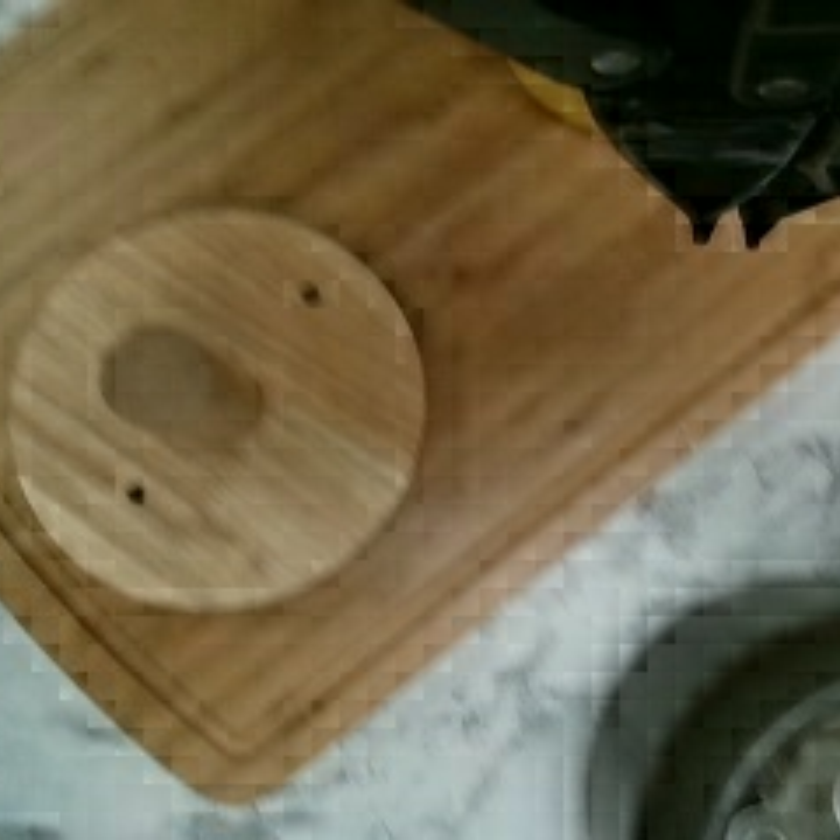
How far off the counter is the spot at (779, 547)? about 0.0 inches
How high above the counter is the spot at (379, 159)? about 0.6 inches
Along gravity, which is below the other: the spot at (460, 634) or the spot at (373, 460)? the spot at (460, 634)
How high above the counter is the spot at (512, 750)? about 0.0 inches
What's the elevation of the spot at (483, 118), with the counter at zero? about 0.6 inches
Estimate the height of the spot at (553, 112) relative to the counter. about 0.6 inches
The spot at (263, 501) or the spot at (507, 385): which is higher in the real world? the spot at (263, 501)
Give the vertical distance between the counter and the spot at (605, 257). about 0.6 inches
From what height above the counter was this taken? about 16.6 inches
